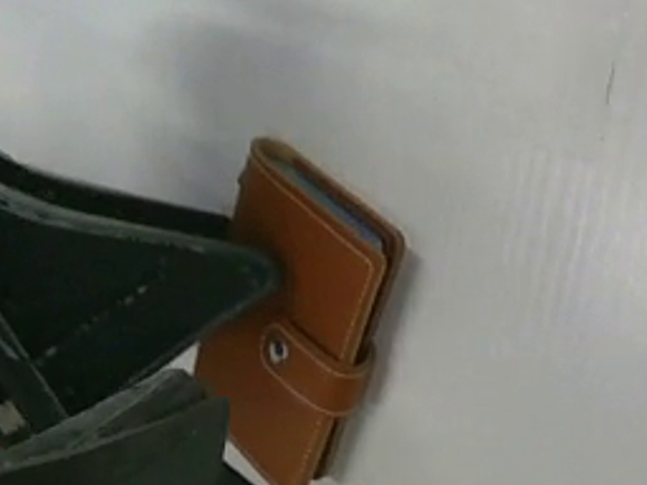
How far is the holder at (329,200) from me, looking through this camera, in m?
About 0.328 m from the camera.
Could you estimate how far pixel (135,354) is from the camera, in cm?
About 31.4 cm.
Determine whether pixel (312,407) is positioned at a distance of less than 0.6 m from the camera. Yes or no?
yes
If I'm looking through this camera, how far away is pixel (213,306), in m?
Depth: 0.321 m.
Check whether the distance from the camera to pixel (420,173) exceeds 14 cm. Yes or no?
yes
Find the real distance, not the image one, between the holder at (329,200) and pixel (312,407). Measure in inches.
They're about 2.7 in apart.
